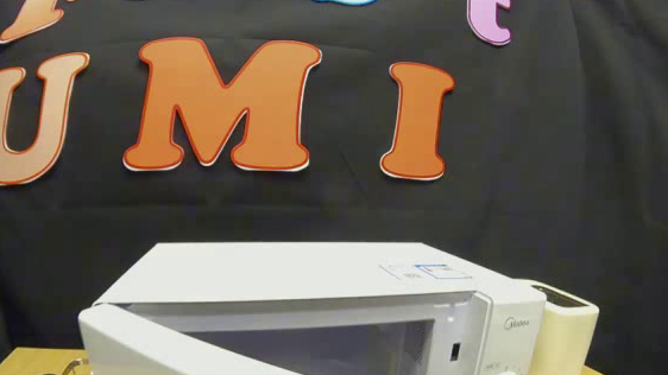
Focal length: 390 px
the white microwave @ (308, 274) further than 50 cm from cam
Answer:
no
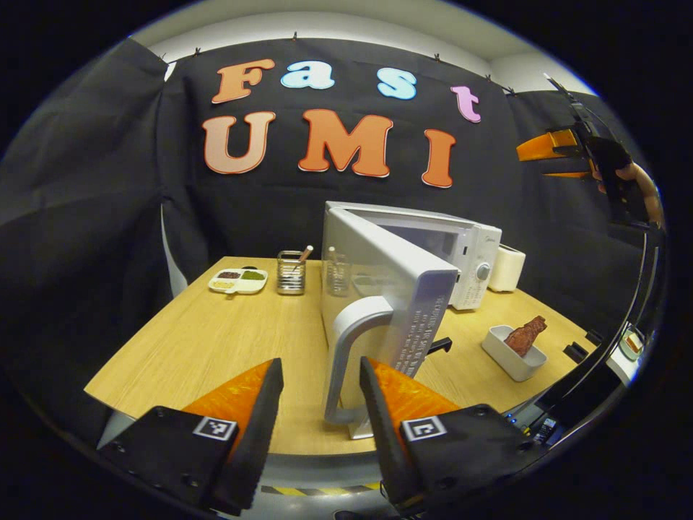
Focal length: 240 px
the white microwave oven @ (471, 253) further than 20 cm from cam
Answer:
yes
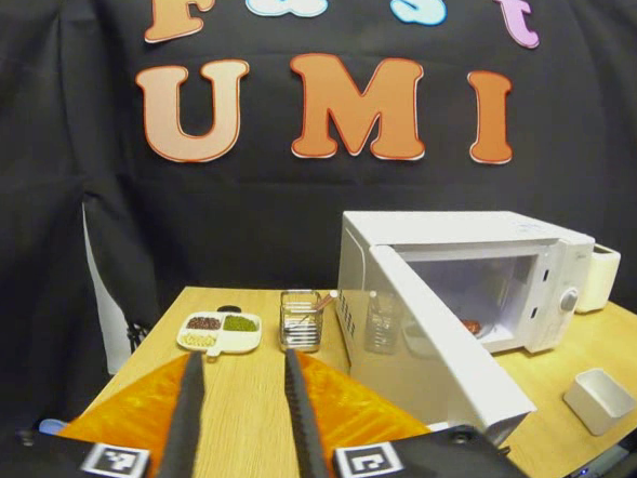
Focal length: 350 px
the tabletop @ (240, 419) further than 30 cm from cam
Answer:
yes
